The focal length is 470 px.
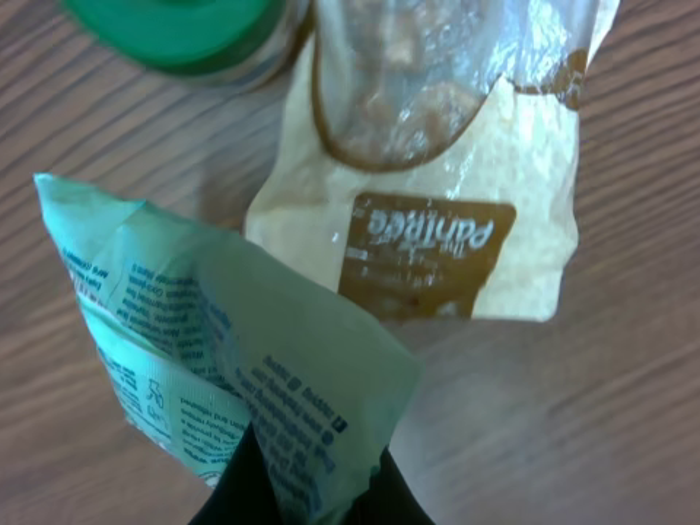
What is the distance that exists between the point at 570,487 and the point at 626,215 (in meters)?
0.152

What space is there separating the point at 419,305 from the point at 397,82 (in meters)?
0.102

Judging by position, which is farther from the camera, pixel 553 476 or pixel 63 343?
pixel 553 476

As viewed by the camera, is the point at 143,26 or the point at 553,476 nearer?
the point at 143,26

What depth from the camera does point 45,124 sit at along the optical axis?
8.05 inches

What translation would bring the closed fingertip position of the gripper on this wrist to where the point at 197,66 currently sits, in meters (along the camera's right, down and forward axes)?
(-0.039, -0.091, 0.038)

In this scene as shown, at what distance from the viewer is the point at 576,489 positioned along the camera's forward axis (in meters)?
0.268

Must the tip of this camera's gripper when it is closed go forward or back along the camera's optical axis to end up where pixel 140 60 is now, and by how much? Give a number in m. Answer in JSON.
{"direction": "forward", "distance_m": 0.034}

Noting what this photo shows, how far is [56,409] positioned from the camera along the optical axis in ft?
0.772

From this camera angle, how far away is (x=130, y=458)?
245mm

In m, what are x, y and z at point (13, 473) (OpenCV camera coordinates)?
(-0.179, 0.112, 0.242)

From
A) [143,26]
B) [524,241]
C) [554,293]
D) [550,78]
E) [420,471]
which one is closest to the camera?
[143,26]

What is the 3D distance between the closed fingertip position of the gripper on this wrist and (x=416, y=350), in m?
0.153

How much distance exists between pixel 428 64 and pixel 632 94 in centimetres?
10.3

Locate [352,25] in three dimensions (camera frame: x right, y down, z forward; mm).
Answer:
(1, -93, 184)

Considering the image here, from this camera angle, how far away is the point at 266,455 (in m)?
0.070

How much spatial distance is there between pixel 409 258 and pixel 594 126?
4.19 inches

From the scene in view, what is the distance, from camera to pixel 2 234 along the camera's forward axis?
21.4 centimetres

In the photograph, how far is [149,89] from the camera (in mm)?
205

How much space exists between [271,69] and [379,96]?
1.74 inches

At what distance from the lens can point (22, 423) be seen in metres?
0.236

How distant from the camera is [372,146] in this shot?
0.636 feet

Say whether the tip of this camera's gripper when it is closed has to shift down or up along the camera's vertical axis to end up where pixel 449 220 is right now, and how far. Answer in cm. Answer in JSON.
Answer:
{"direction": "up", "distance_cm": 5.2}

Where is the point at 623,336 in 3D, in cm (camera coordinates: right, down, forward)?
(14.0, 3.8, 24.8)

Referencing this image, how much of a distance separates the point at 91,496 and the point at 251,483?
0.245 m

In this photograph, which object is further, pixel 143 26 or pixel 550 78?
pixel 550 78

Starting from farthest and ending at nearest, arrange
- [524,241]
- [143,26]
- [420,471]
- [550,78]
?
1. [420,471]
2. [524,241]
3. [550,78]
4. [143,26]
